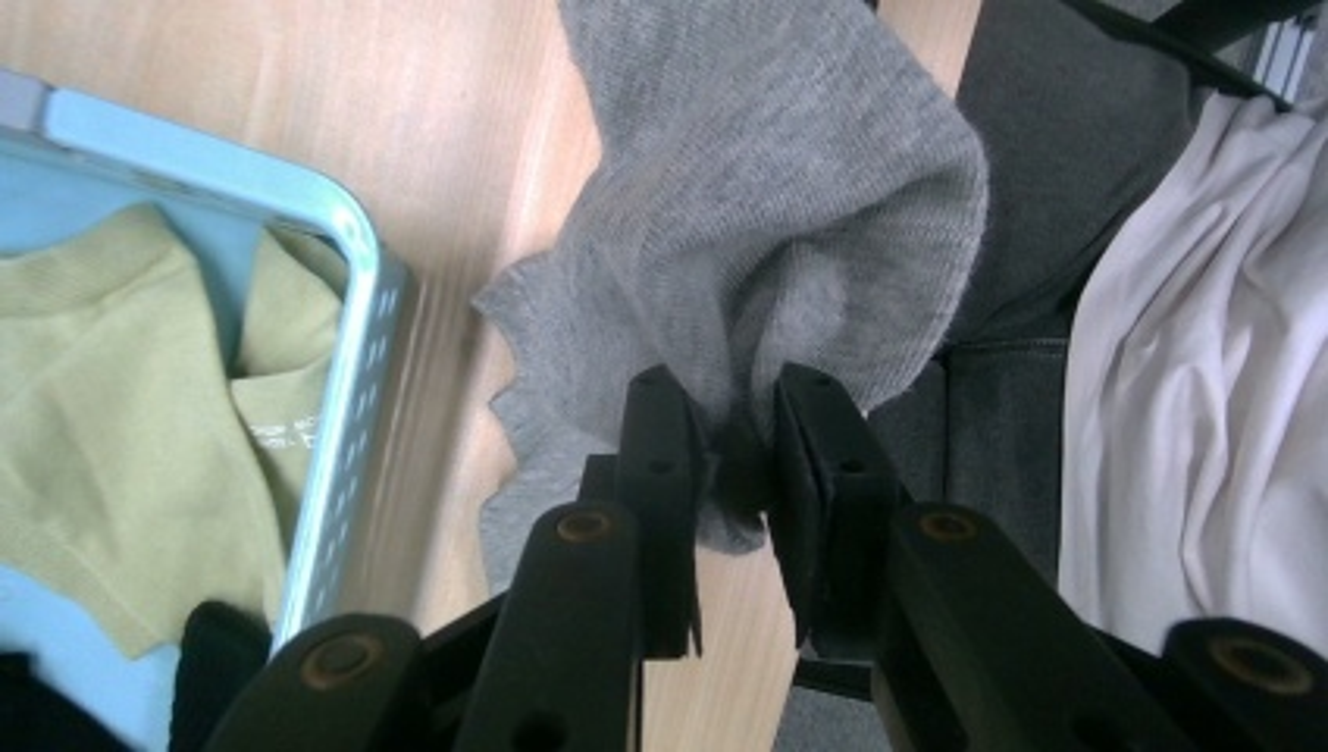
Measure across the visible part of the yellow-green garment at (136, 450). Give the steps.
Physical size ≈ 12.4 cm
Endpoints: (100, 624), (179, 243)
Size in the image = √((179 − 100)² + (624 − 243)²) = 389 px
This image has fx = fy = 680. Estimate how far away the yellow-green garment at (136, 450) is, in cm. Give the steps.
Depth = focal length × physical size ÷ size in the image = 680 × 12.4 ÷ 389 = 21.7 cm
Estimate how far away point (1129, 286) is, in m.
0.352
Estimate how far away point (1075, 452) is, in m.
0.355
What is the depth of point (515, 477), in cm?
23.8
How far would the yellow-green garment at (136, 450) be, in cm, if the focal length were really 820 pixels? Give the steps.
Depth = focal length × physical size ÷ size in the image = 820 × 12.4 ÷ 389 = 26.1 cm
